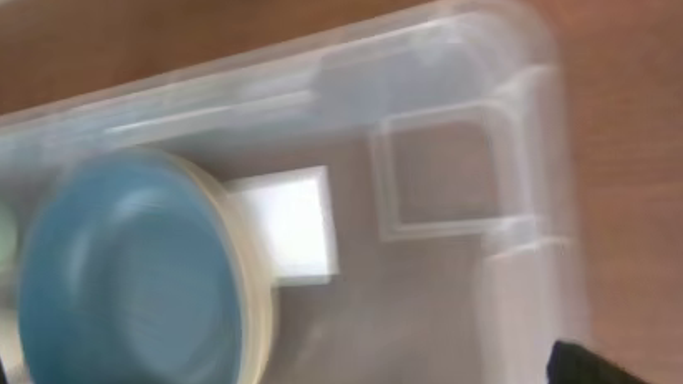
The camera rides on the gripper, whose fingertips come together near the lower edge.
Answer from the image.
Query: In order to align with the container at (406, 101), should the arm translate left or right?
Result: Right, I think.
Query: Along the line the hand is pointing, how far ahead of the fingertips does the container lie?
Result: About 10.0 inches, forward only.
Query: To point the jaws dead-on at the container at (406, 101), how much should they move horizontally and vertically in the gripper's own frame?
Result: You'd move 3.4 inches right and 0.9 inches down.
